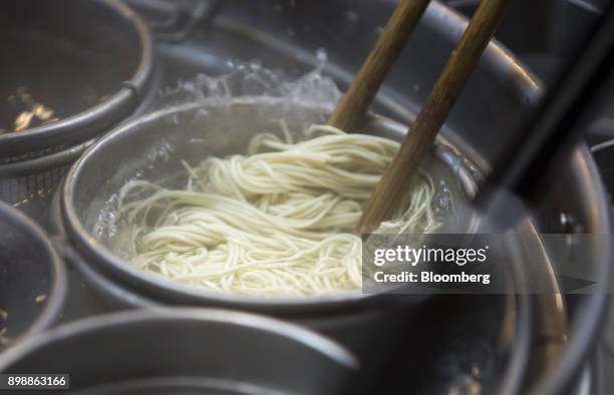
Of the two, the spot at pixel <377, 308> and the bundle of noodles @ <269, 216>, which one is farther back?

The bundle of noodles @ <269, 216>

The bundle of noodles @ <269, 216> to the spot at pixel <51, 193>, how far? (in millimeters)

Around 84 millimetres

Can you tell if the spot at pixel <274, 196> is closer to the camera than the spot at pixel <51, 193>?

No

